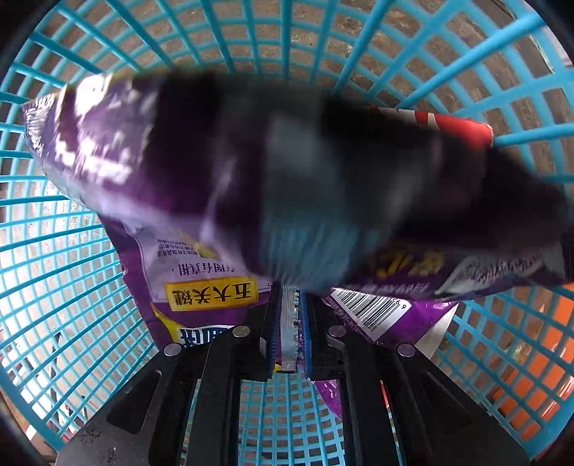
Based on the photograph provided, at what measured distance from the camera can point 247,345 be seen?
0.235 ft

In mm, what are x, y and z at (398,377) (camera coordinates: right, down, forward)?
(33, 45, 54)

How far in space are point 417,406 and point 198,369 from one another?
7.1 cm

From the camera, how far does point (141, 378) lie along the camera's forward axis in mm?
46

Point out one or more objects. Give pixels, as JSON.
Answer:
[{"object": "blue basket", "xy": [68, 272]}]

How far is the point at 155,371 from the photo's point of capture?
0.051m

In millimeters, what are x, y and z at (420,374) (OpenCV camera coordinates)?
(40, 44, 52)

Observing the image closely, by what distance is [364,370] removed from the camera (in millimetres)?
53

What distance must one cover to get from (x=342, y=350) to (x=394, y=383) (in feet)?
0.074

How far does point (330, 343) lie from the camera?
7.2 cm

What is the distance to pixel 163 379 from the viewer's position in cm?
4.9

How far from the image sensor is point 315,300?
0.312 feet

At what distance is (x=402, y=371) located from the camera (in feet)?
0.179

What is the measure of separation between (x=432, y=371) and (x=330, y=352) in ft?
0.122
